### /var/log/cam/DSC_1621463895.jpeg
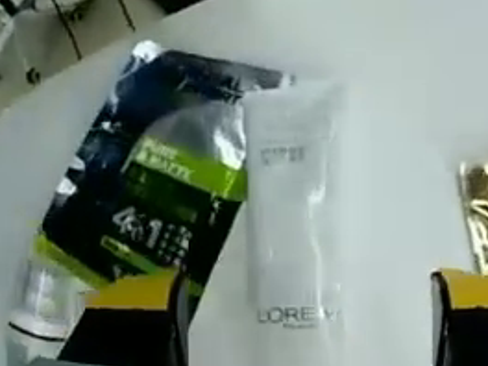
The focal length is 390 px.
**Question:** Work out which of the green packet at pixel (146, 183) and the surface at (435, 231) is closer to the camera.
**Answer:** The surface at (435, 231)

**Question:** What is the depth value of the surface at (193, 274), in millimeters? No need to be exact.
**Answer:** Around 196 millimeters

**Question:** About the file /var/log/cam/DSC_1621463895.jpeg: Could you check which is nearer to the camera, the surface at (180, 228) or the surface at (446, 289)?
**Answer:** The surface at (446, 289)

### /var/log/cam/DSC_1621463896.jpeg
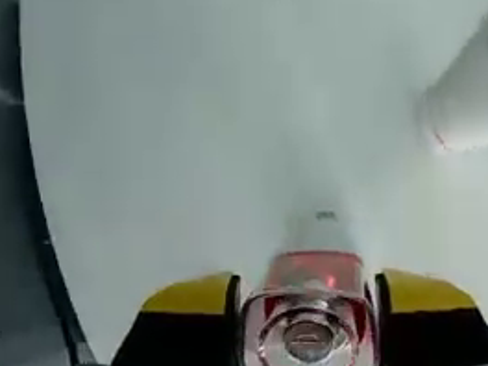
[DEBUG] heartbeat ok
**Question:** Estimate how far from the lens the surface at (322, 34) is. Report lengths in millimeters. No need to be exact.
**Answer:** Around 261 millimeters

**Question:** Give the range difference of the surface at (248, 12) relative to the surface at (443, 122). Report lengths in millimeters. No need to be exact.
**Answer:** Around 81 millimeters

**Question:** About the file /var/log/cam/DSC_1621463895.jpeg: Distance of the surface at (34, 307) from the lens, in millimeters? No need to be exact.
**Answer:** Around 190 millimeters

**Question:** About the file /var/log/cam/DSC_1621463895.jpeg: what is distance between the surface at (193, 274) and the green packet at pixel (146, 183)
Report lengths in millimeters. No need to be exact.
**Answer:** Around 60 millimeters

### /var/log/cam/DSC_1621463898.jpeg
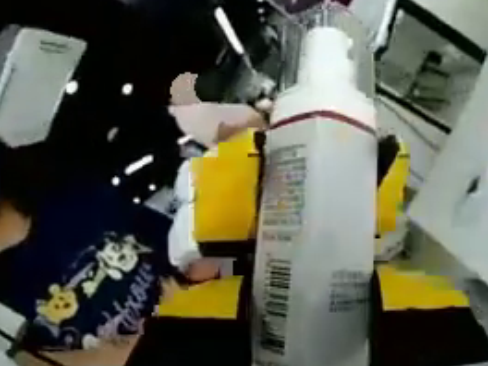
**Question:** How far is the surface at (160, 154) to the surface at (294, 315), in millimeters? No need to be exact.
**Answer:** Around 4959 millimeters

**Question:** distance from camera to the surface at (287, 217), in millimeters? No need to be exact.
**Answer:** Around 106 millimeters

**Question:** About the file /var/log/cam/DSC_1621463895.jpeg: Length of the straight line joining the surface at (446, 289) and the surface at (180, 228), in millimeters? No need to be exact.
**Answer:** Around 143 millimeters

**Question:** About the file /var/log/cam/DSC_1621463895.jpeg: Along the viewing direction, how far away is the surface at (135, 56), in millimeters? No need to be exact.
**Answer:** Around 262 millimeters

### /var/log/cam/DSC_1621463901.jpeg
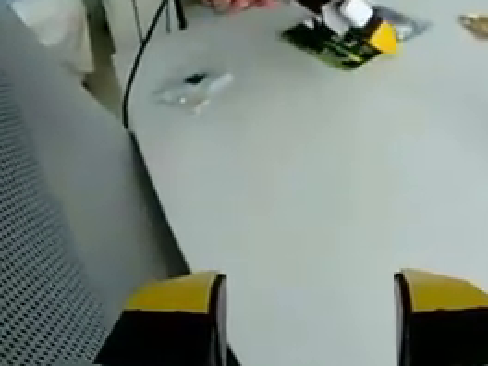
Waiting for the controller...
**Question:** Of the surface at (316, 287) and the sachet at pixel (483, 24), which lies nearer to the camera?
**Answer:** The surface at (316, 287)

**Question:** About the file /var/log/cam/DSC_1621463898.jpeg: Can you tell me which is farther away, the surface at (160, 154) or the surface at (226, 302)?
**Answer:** The surface at (160, 154)

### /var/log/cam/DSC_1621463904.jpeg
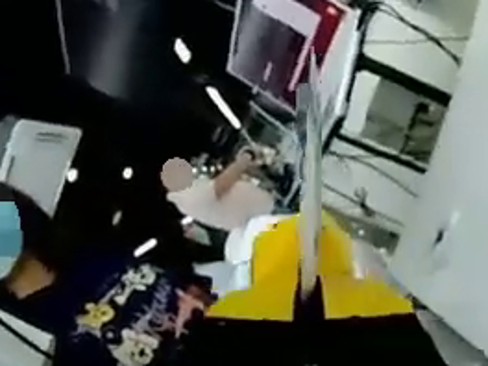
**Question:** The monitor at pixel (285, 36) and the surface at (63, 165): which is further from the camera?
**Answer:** The surface at (63, 165)

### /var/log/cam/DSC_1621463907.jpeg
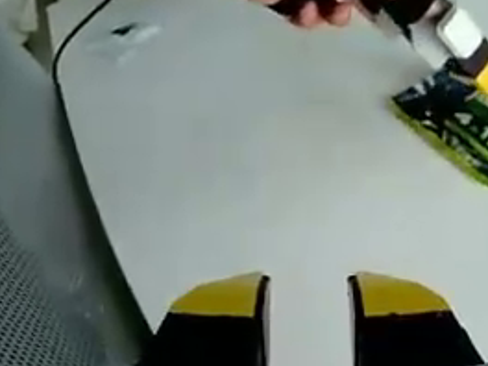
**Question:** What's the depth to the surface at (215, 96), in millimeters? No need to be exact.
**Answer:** Around 312 millimeters

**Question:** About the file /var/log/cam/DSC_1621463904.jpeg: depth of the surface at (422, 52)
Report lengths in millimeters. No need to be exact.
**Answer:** Around 1883 millimeters

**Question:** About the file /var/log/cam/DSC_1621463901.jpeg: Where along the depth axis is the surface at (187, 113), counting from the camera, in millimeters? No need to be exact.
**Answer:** Around 366 millimeters

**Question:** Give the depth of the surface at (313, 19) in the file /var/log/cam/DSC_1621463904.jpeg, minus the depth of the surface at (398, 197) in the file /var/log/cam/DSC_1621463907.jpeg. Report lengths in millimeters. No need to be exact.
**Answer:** 447 millimeters

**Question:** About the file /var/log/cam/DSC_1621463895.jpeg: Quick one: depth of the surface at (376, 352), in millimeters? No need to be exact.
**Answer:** Around 159 millimeters

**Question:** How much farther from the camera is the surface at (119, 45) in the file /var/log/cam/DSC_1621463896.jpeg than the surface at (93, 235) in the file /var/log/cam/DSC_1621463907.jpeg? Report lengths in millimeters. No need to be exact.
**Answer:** 59 millimeters

